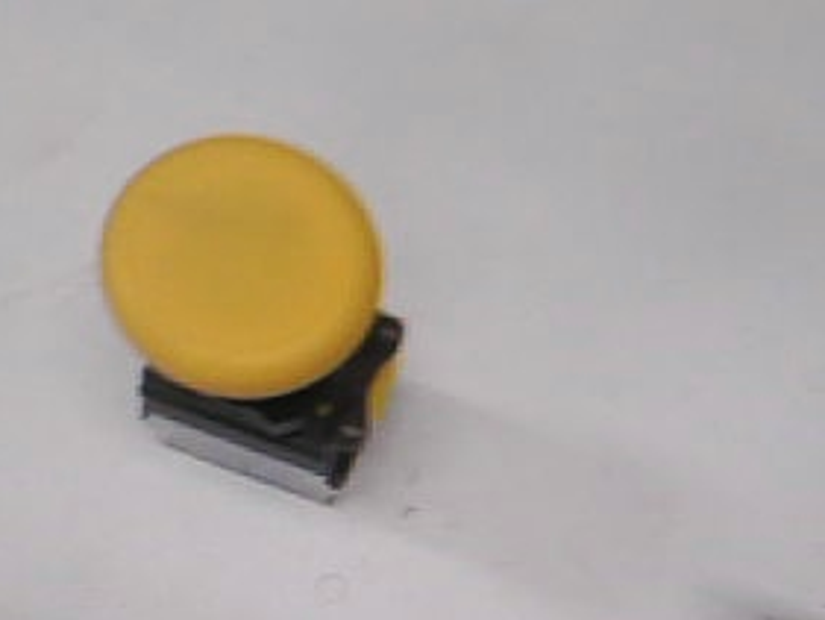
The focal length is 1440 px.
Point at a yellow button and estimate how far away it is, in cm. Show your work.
Location: (239, 254)
Edge pixels: (104, 267), (380, 267)
Span in the image = 380 - 104 = 276 px
Real span: about 3.8 cm
Distance from the camera = focal length * real span / span in the image = 1440 * 3.8 / 276 = 19.8 cm
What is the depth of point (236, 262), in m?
0.201
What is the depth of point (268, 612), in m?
0.261
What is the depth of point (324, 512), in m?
0.267
